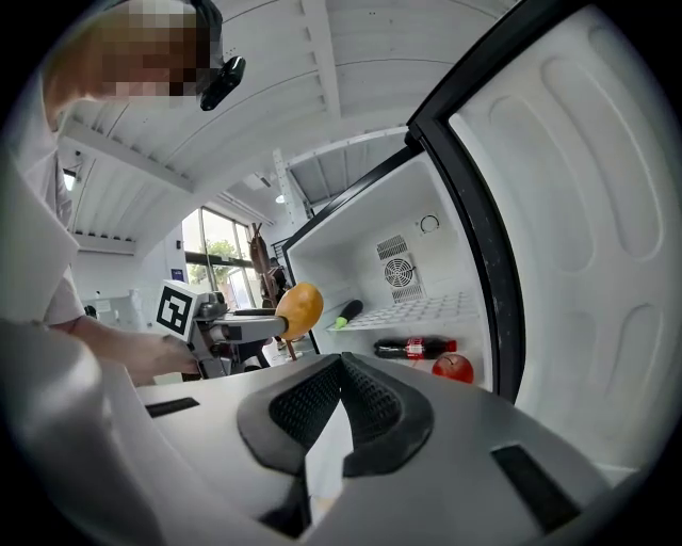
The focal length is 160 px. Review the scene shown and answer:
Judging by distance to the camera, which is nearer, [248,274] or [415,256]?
[415,256]

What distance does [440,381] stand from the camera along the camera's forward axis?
60 millimetres

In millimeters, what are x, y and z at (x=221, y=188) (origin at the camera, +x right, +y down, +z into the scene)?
(-1421, -1021, 1520)

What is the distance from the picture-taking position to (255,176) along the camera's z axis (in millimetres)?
4021

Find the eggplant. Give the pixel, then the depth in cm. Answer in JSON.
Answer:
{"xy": [348, 314], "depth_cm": 44.4}

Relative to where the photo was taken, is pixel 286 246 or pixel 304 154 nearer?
pixel 286 246

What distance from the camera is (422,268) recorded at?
15.43 inches

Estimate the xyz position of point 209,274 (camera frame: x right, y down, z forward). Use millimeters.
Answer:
(-3578, 10, 3677)

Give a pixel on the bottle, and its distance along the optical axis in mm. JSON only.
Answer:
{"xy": [415, 348], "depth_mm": 383}

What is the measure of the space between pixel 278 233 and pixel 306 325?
24.369ft

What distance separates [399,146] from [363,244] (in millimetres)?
924

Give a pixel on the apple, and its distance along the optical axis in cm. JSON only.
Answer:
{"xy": [454, 368], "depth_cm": 22.8}

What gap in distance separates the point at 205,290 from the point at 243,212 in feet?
10.95

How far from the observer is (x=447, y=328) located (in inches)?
13.97

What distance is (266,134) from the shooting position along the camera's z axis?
1307mm

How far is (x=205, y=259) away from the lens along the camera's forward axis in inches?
142.61

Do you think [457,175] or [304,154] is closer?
[457,175]

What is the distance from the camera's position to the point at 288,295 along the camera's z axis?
0.23 metres

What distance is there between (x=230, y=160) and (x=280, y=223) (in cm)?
570.5

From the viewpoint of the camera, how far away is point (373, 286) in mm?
502
